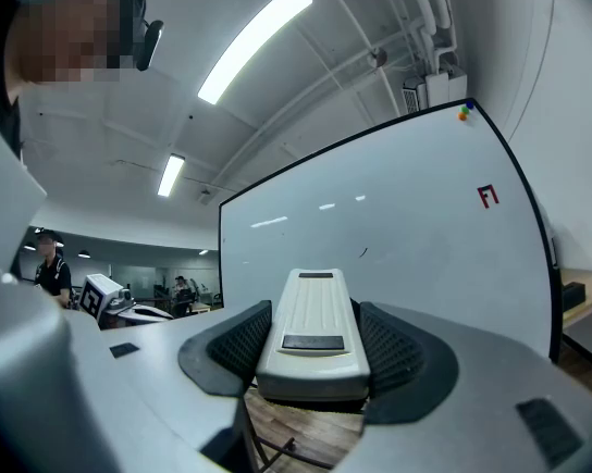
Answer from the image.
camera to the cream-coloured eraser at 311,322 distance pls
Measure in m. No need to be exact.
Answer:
0.09 metres
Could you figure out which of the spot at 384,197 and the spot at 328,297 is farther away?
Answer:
the spot at 384,197
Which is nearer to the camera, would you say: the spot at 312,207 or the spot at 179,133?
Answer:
the spot at 312,207
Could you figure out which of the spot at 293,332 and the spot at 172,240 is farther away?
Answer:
the spot at 172,240
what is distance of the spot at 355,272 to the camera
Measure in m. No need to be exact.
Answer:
0.44 metres
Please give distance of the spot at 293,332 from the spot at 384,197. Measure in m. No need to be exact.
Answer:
0.45 metres
